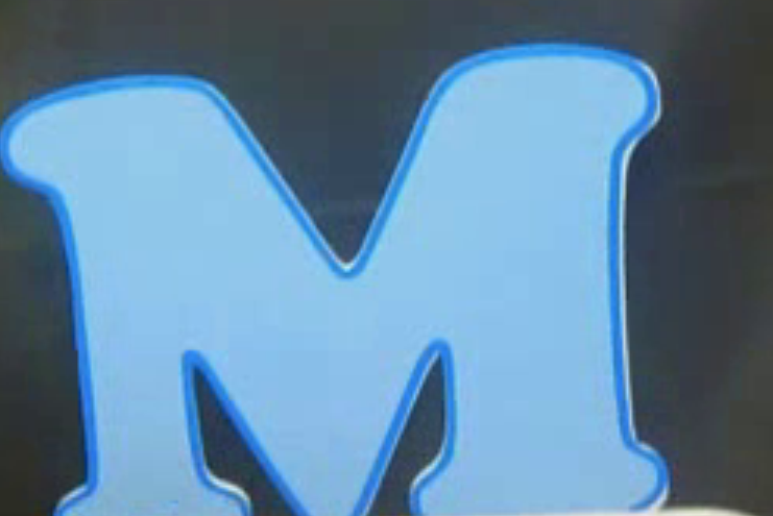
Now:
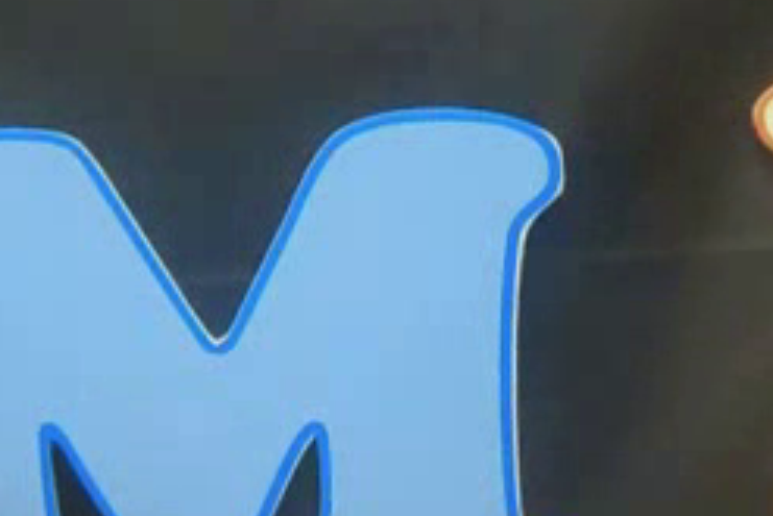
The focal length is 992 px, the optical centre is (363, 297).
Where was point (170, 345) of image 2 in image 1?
[303, 272]
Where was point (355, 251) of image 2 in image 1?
[471, 180]
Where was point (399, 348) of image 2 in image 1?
[518, 268]
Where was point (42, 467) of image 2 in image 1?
[185, 393]
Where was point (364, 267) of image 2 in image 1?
[483, 194]
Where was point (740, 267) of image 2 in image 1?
out of view
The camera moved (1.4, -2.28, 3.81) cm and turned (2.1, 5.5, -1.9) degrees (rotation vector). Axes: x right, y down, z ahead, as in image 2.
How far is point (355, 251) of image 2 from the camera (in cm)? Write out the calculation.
Match in image 1: (471, 180)
Lens distortion: too large to triangulate
Depth by eye: about 45.3 cm
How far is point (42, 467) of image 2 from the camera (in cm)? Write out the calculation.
Match in image 1: (185, 393)
Lens distortion: too large to triangulate
Depth by eye: about 43.5 cm
